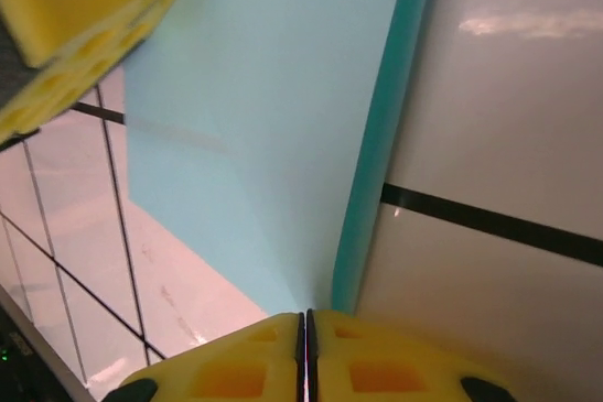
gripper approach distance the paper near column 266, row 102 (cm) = 2.4
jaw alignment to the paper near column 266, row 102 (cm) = left by 0.9 / up by 4.3
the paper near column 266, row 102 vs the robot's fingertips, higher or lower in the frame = higher
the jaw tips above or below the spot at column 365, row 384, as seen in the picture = above
